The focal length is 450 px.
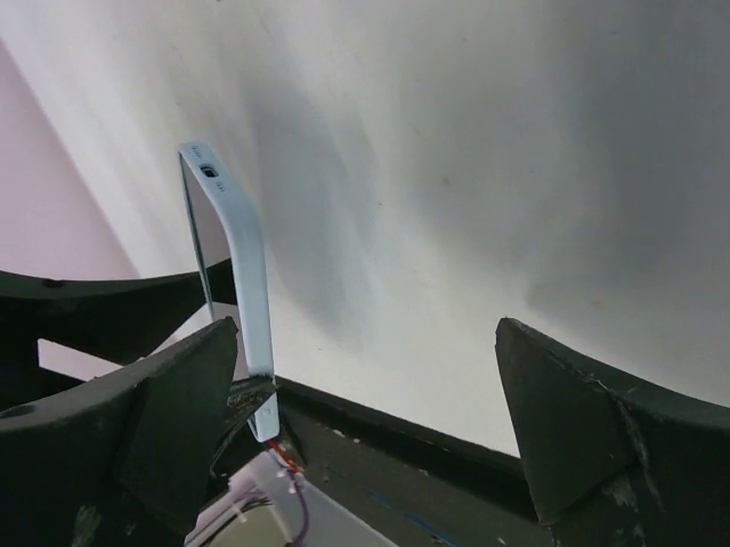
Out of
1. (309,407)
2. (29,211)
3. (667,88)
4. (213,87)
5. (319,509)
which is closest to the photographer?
(667,88)

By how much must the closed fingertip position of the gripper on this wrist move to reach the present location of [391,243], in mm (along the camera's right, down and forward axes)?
(11, -32, 55)

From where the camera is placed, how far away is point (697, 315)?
12.2cm

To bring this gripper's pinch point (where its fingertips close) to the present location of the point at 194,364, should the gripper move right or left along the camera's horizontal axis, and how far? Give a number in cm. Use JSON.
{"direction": "left", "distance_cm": 4.4}

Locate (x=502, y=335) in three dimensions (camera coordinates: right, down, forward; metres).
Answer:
(0.042, 0.019, 0.142)

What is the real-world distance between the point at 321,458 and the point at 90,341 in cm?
26.5

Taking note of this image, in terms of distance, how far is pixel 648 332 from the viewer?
0.443 ft

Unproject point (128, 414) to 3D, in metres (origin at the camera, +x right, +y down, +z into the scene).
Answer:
(-0.045, 0.026, 0.083)

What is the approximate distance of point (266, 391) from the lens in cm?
20.5

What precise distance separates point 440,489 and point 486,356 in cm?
13.2

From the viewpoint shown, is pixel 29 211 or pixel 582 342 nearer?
pixel 582 342

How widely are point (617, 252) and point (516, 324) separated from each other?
3.6 cm

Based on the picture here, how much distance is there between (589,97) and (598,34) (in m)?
0.015

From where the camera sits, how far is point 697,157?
10.5 centimetres

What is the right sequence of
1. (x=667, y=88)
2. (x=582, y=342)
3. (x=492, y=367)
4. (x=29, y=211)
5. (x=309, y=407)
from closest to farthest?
(x=667, y=88), (x=582, y=342), (x=492, y=367), (x=309, y=407), (x=29, y=211)

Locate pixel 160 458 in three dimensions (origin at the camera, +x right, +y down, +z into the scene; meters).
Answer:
(-0.045, 0.039, 0.095)

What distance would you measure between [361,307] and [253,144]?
110 mm

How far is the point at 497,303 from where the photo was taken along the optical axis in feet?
0.573

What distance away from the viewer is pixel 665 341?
0.435 feet

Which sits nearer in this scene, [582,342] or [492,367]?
[582,342]

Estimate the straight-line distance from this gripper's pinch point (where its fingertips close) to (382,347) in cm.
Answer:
10.8

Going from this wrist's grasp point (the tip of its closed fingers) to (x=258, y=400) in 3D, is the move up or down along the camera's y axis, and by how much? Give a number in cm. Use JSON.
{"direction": "down", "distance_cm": 4.0}

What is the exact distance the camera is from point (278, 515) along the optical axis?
0.801 meters

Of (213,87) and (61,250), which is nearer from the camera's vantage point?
(213,87)

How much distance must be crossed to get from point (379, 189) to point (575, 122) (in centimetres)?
8.9

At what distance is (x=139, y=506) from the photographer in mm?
86

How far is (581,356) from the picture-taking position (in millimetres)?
107
